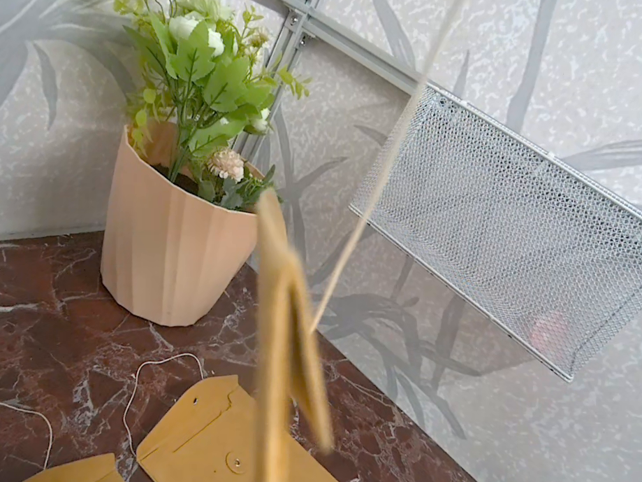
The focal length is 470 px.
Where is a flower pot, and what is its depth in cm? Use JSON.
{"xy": [180, 243], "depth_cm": 51.6}
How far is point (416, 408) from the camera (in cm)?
78.0
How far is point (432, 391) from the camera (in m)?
0.76
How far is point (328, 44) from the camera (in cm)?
76.3
